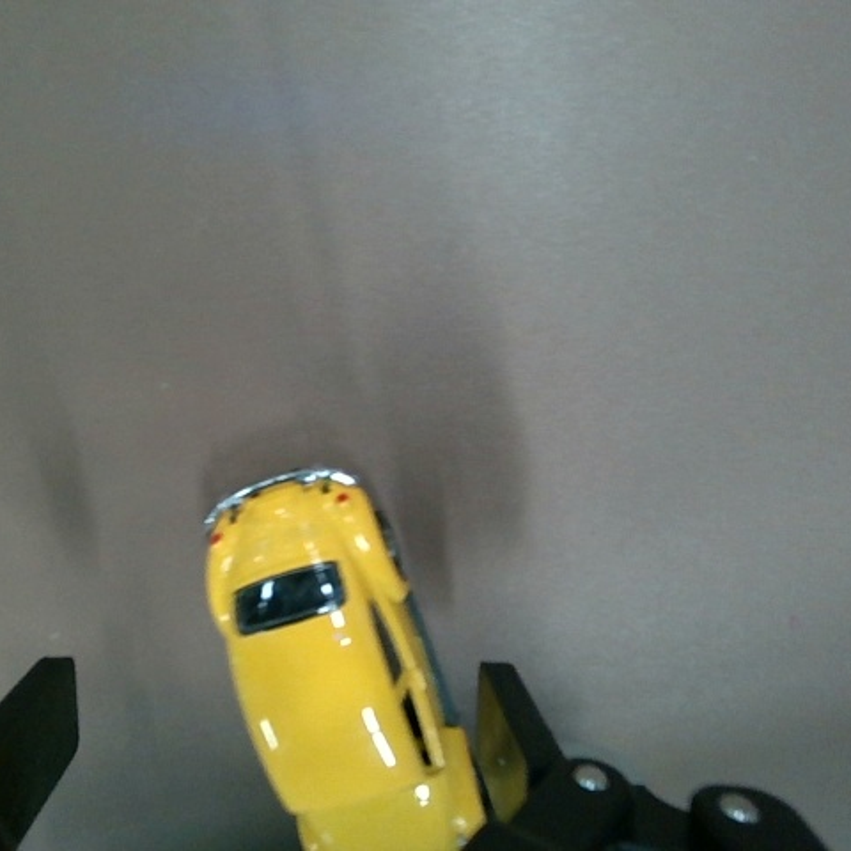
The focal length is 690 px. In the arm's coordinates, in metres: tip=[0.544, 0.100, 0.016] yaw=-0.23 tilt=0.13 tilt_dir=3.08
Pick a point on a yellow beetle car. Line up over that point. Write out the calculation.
Yellow beetle car: at (366, 757)
Going straight down, the gripper lands at: (283, 678)
Error right in the picture: about 0.020 m
Error up in the picture: about -0.009 m
Picture right, in the arm's axes = (cos(yaw), sin(yaw)) = (cos(-0.23), sin(-0.23)) = (0.974, -0.228)
Picture up, in the arm's axes = (-sin(yaw), cos(yaw)) = (0.228, 0.974)
Move = error right * picture right + error up * picture up = 0.020 * (0.974, -0.228) + (-0.009) * (0.228, 0.974) = (0.017, -0.013) m
New position = tip + move = (0.544, 0.100) + (0.017, -0.013) = (0.561, 0.087) m
Distance to move = sqrt(0.017^2 + (-0.013)^2) = 0.021 m
Lined up before moving (within 0.02 m)? 0.021 >= 0.02, so no
